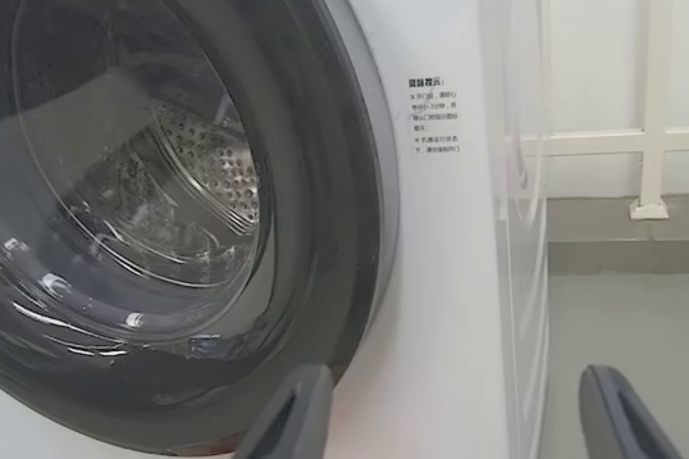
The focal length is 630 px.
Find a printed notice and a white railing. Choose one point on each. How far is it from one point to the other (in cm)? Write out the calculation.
Printed notice: pixel (432, 100), depth ≈ 37.3 cm
White railing: pixel (655, 139), depth ≈ 109.4 cm
Gap in the image plane ≈ 41.1 cm
Depth gap = 109.4 − 37.3 = 72.1 cm
Straight-line distance = √(gap in the image plane² + depth gap²) = √(41.1² + 72.1²) = 83.0 cm
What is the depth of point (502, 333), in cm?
43.9
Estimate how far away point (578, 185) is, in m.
1.214
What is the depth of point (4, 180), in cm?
51.4
